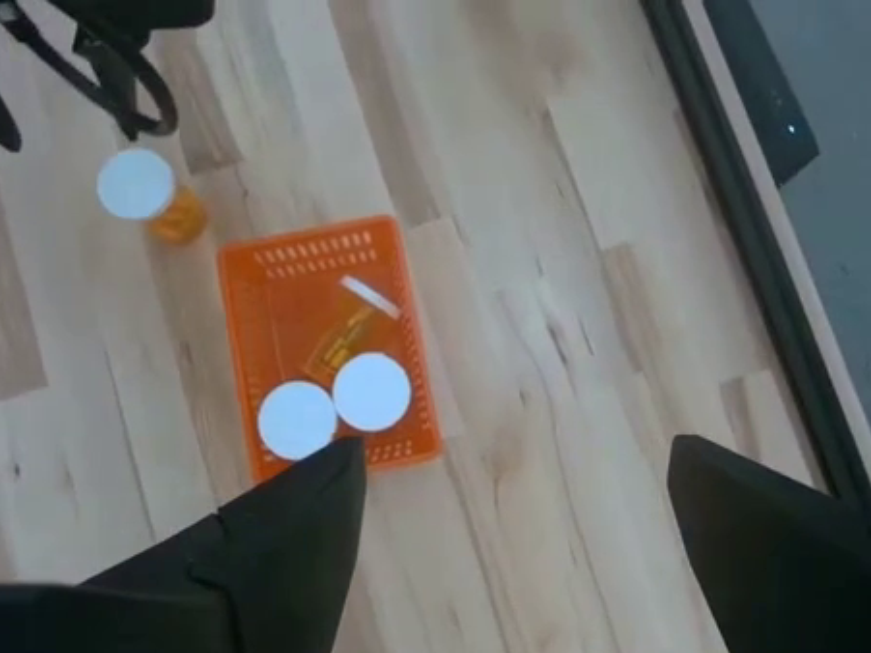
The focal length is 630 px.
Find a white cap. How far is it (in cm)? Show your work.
Position in the image: (134, 176)
Endpoints: (97, 184), (174, 184)
Apparent size = 174 - 97 = 77 px
True size ≈ 4.7 cm
Distance from the camera = focal length * true size / apparent size = 630 * 4.7 / 77 = 38.5 cm
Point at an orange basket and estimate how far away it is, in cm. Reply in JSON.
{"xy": [284, 271], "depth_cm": 42.4}
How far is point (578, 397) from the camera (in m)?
0.436
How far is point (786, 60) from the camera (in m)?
1.363
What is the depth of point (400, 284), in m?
0.408
